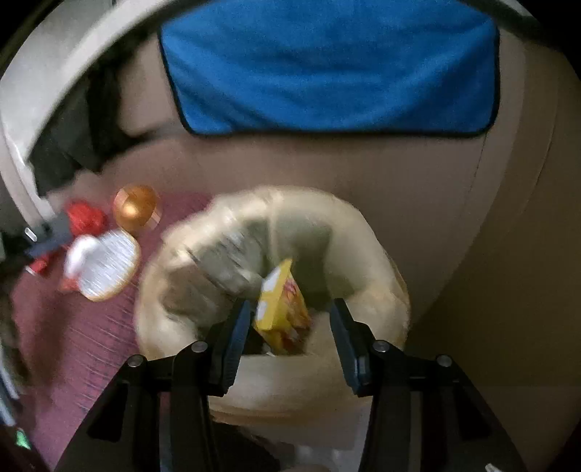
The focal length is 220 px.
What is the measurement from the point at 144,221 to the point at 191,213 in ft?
0.246

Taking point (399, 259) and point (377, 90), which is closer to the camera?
point (377, 90)

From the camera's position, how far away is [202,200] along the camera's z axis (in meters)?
0.310

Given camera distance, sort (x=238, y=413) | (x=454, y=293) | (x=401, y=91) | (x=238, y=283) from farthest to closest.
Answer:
(x=454, y=293)
(x=238, y=283)
(x=401, y=91)
(x=238, y=413)

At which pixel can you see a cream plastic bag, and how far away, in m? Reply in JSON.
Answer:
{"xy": [367, 240], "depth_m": 0.203}

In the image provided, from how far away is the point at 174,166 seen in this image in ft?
0.944

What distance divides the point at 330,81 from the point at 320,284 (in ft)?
0.796

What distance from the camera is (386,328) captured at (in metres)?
0.146

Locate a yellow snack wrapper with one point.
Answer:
(281, 309)

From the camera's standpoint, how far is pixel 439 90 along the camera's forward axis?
133mm

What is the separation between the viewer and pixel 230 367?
7.4 centimetres

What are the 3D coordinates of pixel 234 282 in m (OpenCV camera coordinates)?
(-0.070, 0.046, 0.278)

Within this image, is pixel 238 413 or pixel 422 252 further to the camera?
pixel 422 252

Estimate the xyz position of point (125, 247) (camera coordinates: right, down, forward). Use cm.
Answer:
(-21.1, 0.2, 23.2)

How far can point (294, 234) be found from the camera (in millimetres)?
263

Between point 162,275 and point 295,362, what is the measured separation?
159mm

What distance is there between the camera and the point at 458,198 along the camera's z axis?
0.219 meters

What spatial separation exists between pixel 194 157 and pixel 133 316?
0.218 m

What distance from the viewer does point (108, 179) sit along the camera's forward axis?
0.337m
